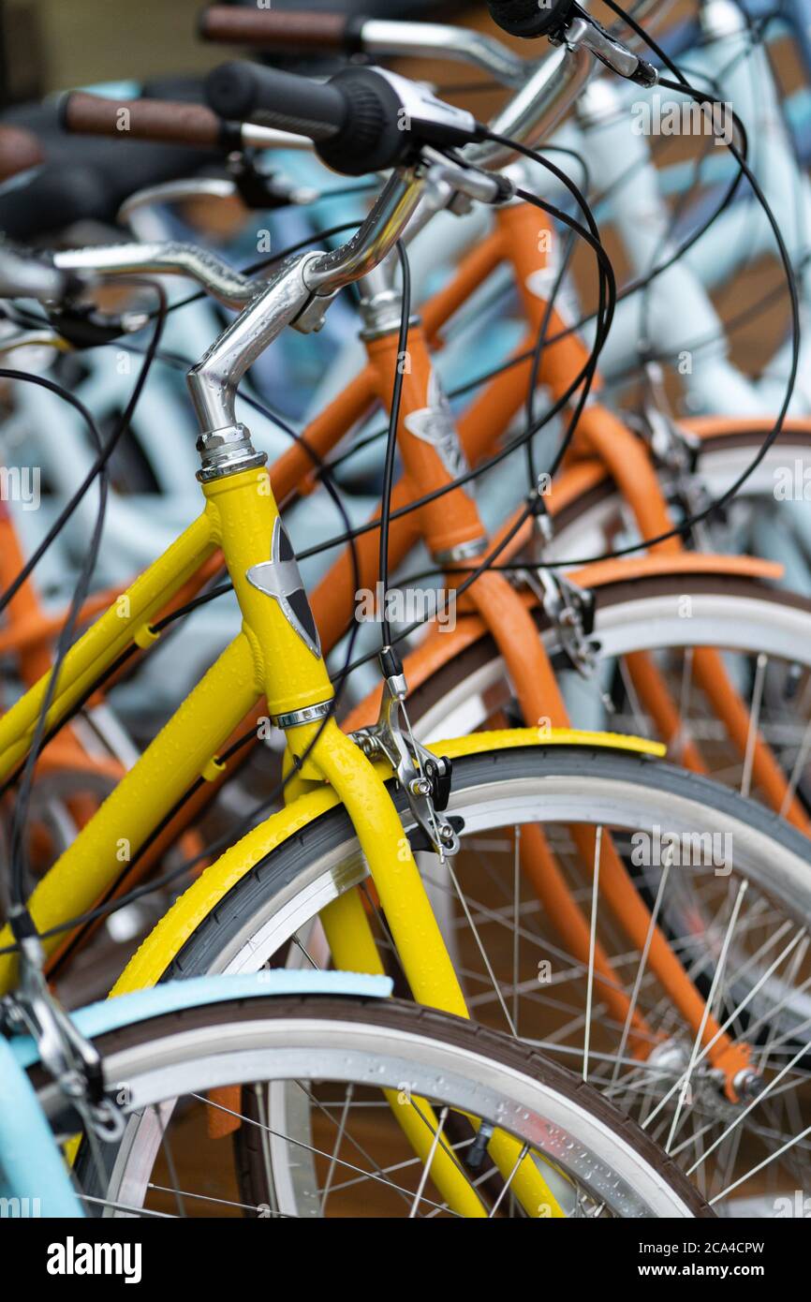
> Need depth of the black handlebar grip at (319, 110) from the camera.
roughly 1.09 m
> Out of the brown leather handlebar grip at (142, 120) and the black brake cable at (390, 439), which one is the farther away?
the brown leather handlebar grip
> 0.6 m: is the bicycle fork at (361, 797) farther than that from the camera? True or false?
true
> Estimate depth: pixel (419, 1072).
roughly 1.14 m
